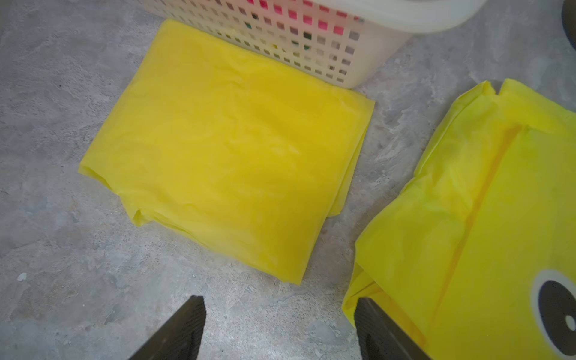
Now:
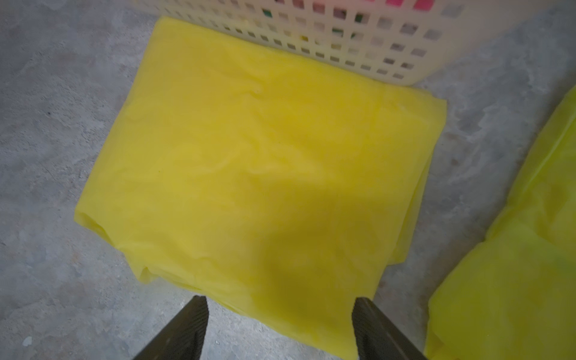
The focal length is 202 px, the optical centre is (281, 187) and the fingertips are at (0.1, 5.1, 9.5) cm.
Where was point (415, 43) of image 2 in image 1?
[342, 55]
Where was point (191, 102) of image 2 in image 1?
[186, 86]
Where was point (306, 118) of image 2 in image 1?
[274, 104]
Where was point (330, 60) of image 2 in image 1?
[294, 64]
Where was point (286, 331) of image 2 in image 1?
[250, 261]
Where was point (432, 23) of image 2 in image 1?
[346, 43]
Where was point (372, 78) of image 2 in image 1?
[324, 80]
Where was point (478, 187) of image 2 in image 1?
[395, 164]
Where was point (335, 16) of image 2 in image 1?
[291, 32]
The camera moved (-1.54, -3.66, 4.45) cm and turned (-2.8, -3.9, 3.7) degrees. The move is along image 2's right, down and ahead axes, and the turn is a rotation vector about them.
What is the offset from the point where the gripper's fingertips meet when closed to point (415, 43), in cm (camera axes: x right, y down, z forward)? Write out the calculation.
Same point in image 1: (342, 55)
Lens distortion: small
Without the rotation = (342, 55) rotated by (2.8, 3.9, -3.7) degrees = (350, 33)
Disparity in x = 350 - 415 = -65 px
Pixels from centre = 350 - 281 = 69 px
Depth = (focal length * move right - pixels from centre * move ahead) / disparity = (202 * (-1.54) - 69 * 4.45) / (-65) = (-311.08 - 307.05) / (-65) = -618.13 / (-65) = 9.5 cm
Right of the camera ≈ 6.4 cm
Down from the camera ≈ -6.4 cm
From the fingertips = (right, down, depth) - fingertips = (6.4, -6.4, 9.5) - (0.1, 5.1, 9.5) = (6.3, -11.5, 0.0) cm
Between the fingers? no
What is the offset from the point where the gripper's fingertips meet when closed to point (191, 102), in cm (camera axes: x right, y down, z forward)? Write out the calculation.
Same point in image 1: (186, 86)
Lens distortion: small, but non-square pixels can throw off triangulation
Depth ≈ 15.9 cm
Right of the camera ≈ -7.1 cm
Down from the camera ≈ -6.2 cm
From the fingertips = (right, down, depth) - fingertips = (-7.1, -6.2, 15.9) - (0.1, 5.1, 9.5) = (-7.2, -11.3, 6.4) cm
Between the fingers? no
